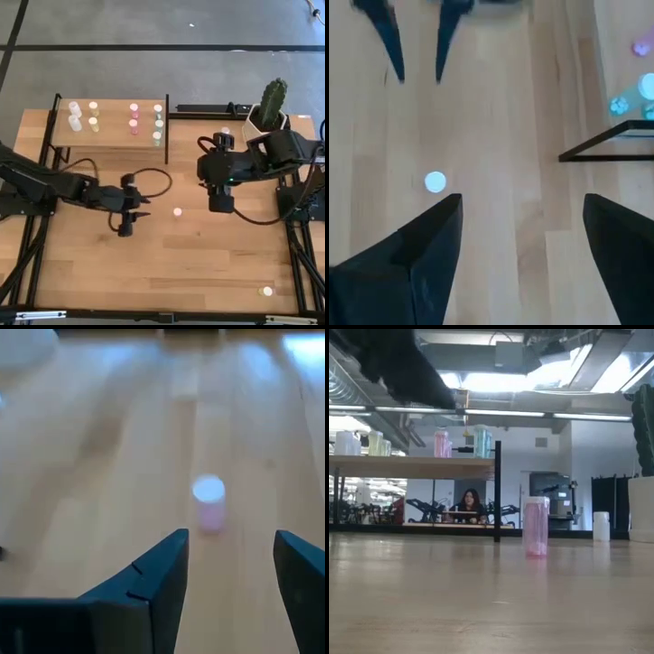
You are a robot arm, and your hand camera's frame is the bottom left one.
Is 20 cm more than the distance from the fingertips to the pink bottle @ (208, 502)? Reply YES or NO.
YES.

